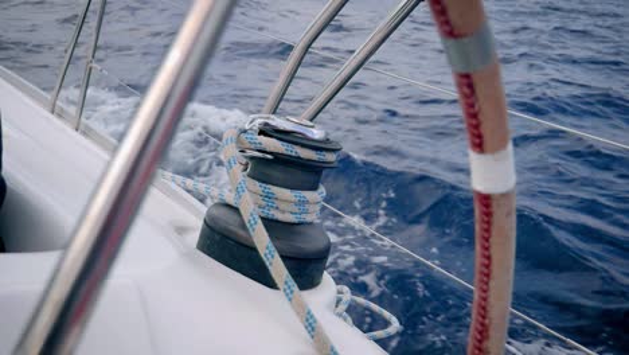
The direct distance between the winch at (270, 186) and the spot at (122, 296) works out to 0.21 m.
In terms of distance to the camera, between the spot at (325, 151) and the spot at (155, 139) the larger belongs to the spot at (325, 151).
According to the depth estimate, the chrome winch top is 0.94 m from the camera.
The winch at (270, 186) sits 0.96 m from the camera.
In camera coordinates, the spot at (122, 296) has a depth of 0.83 m.
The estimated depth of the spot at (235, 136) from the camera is 0.94 m.
